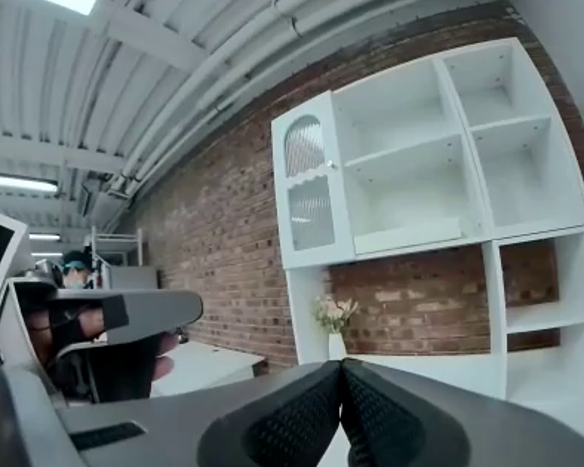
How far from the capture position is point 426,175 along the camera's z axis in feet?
2.46

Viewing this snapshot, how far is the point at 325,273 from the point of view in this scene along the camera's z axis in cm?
107.6

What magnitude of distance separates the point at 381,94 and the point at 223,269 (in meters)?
1.48

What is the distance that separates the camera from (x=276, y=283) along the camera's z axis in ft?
4.31

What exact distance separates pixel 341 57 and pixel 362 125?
0.66m

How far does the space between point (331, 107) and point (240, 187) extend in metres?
0.97

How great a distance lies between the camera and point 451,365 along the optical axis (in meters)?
0.62

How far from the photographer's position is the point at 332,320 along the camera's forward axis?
86.8 cm

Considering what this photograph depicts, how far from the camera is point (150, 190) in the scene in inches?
112.12

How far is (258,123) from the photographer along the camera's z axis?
1567mm

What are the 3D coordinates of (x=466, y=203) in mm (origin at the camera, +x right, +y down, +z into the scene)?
(621, -117, 649)

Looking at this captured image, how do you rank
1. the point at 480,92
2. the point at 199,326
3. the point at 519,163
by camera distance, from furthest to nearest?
the point at 199,326
the point at 480,92
the point at 519,163

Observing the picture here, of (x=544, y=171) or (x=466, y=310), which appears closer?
(x=544, y=171)

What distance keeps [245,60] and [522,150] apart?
5.169ft

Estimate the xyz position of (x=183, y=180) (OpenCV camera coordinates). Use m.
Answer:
(-1.101, -0.530, 2.207)

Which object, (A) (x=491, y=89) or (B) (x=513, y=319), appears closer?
(B) (x=513, y=319)

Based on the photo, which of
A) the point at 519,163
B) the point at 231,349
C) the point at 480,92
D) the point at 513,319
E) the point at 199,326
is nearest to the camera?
the point at 513,319

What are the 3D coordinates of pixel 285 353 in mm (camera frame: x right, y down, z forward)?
(-61, 709, 1244)

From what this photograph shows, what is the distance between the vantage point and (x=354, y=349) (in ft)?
3.19

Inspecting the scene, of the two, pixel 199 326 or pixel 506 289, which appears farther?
pixel 199 326

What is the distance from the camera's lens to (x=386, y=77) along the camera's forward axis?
0.68 meters

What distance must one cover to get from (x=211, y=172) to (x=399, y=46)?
163.6 centimetres

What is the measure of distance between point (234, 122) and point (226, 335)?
1664 mm
